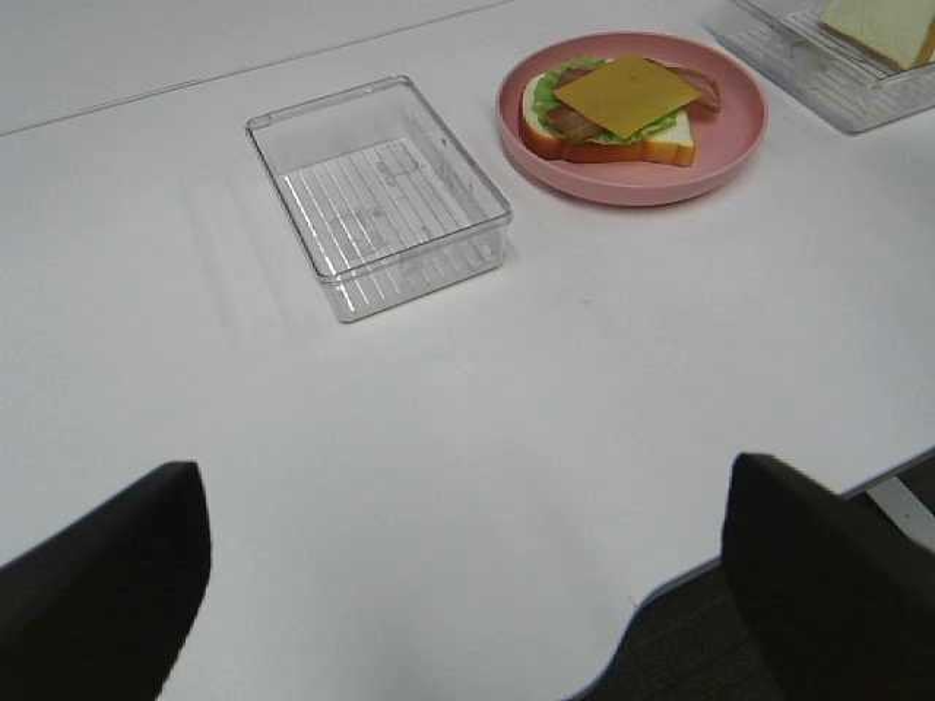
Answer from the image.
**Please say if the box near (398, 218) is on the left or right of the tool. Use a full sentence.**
The box near (398, 218) is positioned to the gripper's left.

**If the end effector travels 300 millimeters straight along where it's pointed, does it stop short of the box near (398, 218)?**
yes

